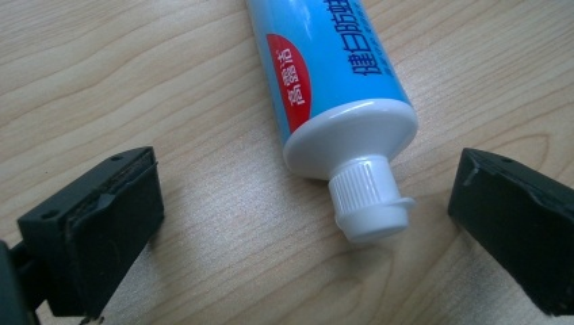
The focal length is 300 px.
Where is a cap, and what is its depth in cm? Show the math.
Location: (371, 207)
Edge pixels: (351, 163), (386, 234)
Span in pixels = √((386 − 351)² + (234 − 163)²) = 79 px
True span ≈ 1.9 cm
Distance = focal length × true span ÷ span in pixels = 300 × 1.9 ÷ 79 = 7.2 cm
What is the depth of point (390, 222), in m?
0.07
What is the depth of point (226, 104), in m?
0.11
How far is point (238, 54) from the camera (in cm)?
12.1
